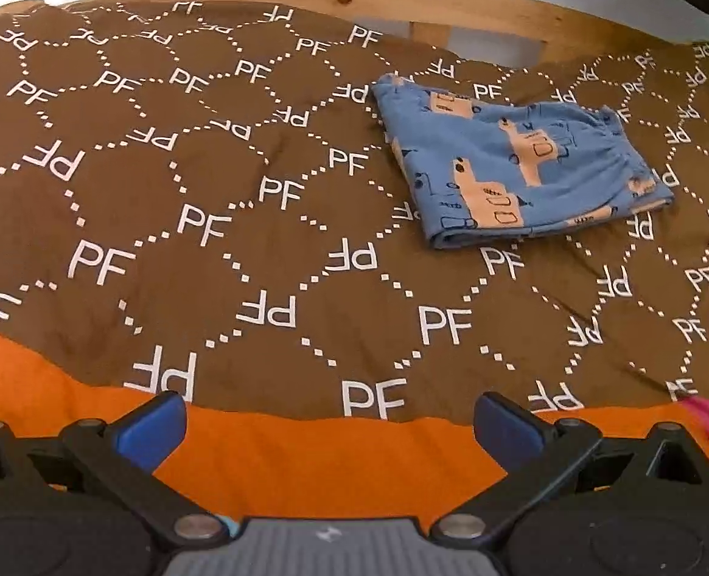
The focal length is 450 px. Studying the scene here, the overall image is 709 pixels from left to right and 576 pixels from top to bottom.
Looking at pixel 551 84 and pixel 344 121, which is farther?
pixel 551 84

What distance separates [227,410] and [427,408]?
9.3 cm

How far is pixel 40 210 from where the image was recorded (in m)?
0.183

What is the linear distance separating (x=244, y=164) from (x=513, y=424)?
0.243m

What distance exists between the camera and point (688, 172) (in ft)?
1.113

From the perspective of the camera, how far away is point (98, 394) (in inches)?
6.50

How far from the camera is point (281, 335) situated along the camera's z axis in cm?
22.3

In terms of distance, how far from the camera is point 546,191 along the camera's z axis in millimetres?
308

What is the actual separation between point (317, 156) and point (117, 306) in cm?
19.3

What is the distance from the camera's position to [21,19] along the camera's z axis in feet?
0.781

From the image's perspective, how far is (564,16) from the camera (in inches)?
18.31

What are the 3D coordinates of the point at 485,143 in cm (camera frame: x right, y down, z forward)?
(10.5, -11.4, 33.7)

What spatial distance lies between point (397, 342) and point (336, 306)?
0.126 ft

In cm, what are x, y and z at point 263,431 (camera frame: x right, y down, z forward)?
(-3.9, 6.2, 18.5)

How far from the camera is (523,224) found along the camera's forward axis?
28.8 cm

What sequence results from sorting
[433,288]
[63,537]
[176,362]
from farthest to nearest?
[433,288] > [176,362] > [63,537]

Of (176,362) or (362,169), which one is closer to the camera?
(176,362)

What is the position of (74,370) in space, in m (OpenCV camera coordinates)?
(-0.118, 0.035, 0.164)

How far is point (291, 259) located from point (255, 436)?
0.111 meters

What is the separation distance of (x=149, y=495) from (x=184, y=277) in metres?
0.172

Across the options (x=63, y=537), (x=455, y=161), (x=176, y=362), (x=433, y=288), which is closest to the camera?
(x=63, y=537)

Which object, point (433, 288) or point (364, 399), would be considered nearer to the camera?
point (364, 399)

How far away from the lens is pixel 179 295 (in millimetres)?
216
